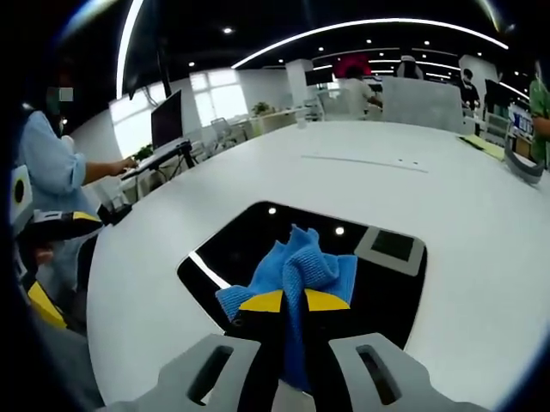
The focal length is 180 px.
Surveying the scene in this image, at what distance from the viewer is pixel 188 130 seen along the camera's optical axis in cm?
391.0

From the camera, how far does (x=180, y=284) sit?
16.6cm

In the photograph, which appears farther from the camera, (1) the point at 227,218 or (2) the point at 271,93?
(2) the point at 271,93

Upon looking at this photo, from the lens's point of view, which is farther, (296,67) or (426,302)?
(296,67)

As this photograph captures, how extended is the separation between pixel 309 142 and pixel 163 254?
0.513 metres

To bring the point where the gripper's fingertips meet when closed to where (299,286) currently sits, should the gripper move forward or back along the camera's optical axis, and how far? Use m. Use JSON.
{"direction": "back", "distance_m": 0.019}

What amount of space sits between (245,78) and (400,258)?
6.436 metres

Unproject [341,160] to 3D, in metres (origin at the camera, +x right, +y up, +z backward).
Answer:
(0.121, 0.106, -0.366)

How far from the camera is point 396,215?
188mm

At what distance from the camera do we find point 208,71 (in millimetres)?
3772

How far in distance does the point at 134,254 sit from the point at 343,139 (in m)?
0.611

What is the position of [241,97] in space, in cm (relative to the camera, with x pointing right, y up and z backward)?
(-138.1, 353.5, -474.8)

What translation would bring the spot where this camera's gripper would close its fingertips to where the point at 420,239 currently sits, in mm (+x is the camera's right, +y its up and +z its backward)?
(123, 26, -13)

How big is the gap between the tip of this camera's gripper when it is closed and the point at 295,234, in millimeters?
38

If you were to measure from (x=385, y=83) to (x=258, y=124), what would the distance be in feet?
10.907

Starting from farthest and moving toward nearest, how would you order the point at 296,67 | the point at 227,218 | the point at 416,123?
the point at 296,67 > the point at 416,123 > the point at 227,218

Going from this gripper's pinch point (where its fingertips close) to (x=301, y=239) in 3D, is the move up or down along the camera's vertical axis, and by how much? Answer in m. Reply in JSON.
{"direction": "up", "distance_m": 0.034}

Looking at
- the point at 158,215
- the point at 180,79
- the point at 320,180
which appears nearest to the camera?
the point at 320,180

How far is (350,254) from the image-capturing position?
0.154 m

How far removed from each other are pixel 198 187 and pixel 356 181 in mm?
368

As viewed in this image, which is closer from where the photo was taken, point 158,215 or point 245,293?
point 245,293

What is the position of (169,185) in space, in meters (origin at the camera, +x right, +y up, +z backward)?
(-0.396, 0.084, -0.526)

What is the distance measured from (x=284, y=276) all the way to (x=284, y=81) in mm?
7503

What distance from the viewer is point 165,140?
68.5 cm

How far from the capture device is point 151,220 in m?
0.329

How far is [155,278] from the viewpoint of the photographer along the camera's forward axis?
178 millimetres

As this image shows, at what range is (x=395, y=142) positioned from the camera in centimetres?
42.3
